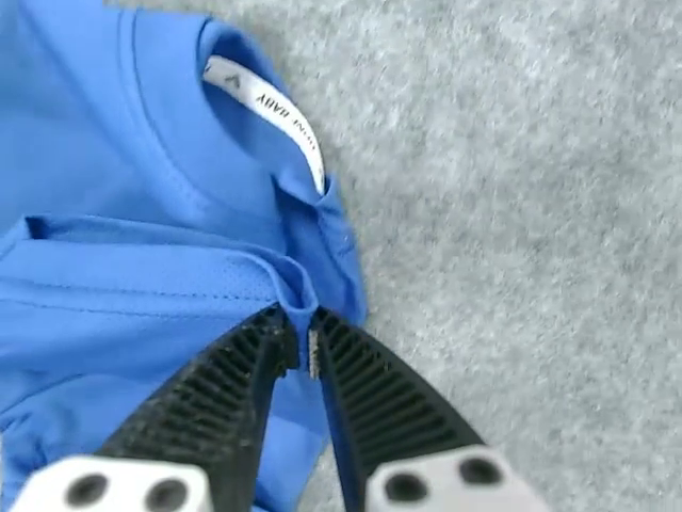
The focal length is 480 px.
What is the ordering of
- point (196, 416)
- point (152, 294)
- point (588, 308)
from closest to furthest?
1. point (196, 416)
2. point (152, 294)
3. point (588, 308)

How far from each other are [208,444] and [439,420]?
0.139 feet

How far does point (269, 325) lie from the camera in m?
0.122

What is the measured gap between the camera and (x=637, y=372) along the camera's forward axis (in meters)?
0.209

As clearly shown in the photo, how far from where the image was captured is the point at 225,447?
0.278 ft

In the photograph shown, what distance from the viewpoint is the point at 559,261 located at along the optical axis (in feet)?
0.638

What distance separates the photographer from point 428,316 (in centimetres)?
19.3

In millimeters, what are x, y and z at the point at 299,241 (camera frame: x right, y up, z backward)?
(-12, 3, -165)

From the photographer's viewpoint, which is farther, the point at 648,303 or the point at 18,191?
the point at 648,303

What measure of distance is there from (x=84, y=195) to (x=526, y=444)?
19.8 centimetres

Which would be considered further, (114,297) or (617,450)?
(617,450)

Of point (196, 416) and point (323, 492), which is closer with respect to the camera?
point (196, 416)

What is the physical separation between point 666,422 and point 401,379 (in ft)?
0.593

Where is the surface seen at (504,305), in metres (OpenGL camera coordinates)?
(0.068, -0.022, -0.195)

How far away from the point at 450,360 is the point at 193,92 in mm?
139

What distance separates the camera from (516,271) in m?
0.193

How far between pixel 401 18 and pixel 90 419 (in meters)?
0.177

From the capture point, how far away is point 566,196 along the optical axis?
189 millimetres

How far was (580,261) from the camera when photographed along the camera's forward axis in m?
0.196

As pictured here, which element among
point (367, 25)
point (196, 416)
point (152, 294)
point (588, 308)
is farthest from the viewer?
point (588, 308)

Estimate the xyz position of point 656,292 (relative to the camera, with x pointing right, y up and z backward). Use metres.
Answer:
(0.134, -0.018, -0.202)

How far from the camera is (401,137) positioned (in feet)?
0.582

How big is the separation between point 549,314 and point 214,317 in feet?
0.444
